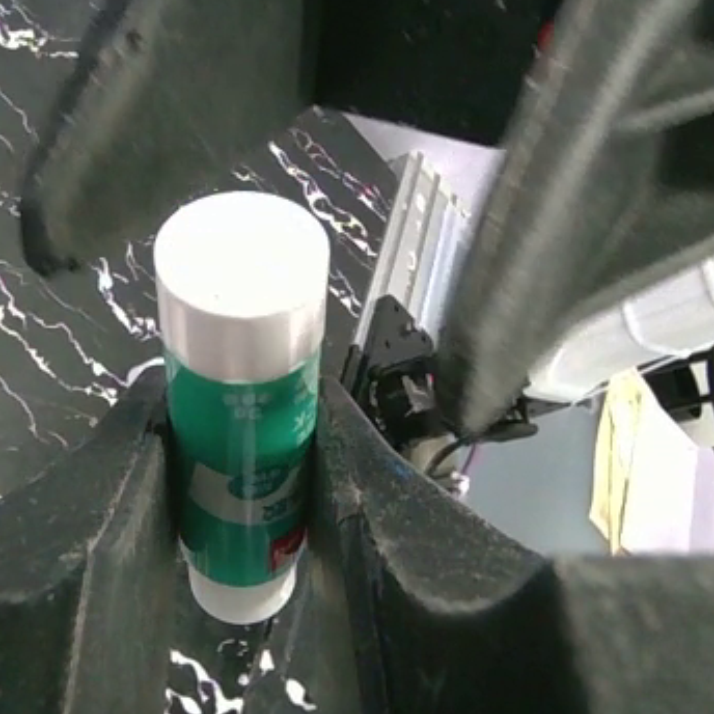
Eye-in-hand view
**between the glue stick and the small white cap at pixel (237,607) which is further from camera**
the small white cap

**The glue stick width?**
0.017 m

